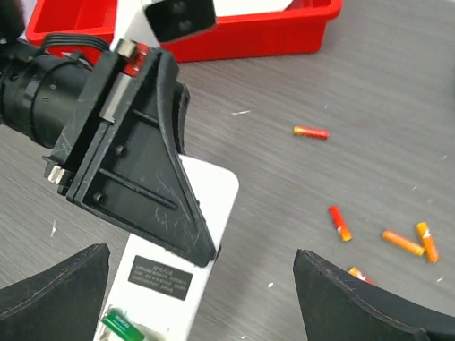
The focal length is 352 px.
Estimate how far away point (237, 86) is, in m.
0.50
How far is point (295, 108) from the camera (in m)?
0.47
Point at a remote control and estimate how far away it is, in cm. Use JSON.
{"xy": [203, 285], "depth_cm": 20.7}
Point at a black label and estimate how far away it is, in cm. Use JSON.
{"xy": [161, 275], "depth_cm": 20.8}
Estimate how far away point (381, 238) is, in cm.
38.3
